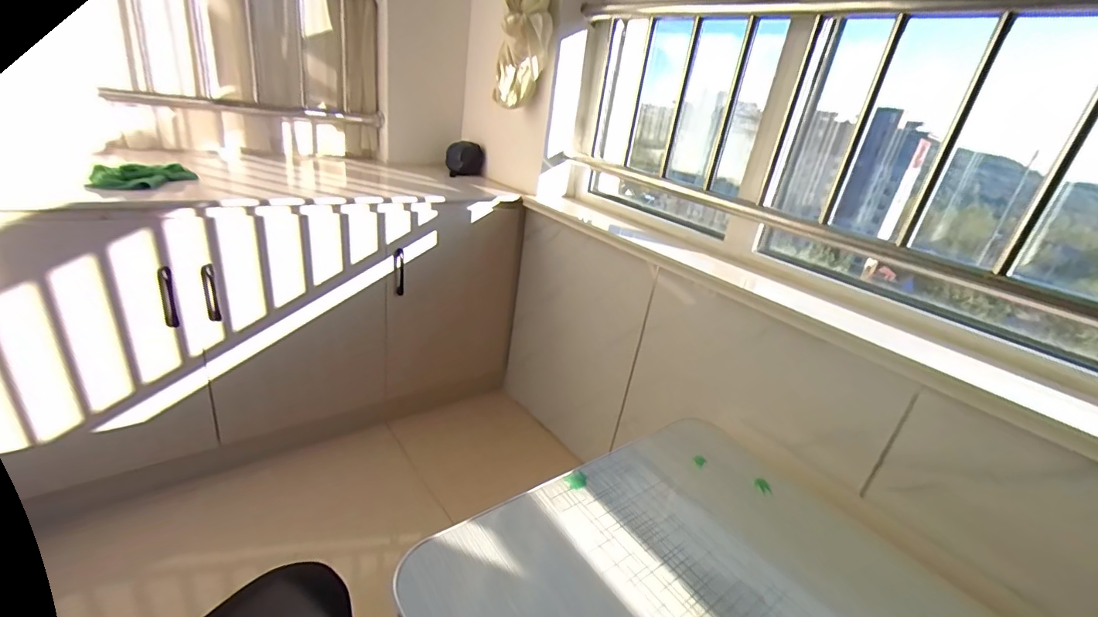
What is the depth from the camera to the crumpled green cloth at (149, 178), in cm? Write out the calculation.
Edge pixels: (88, 177), (197, 176)
Physical size across the view ≈ 21.6 cm
Apparent size = √((197 - 88)² + (177 - 176)²) = 109 px
Focal length ≈ 470 px
Depth = focal length · physical size / apparent size = 470 · 21.6 / 109 = 93.1 cm
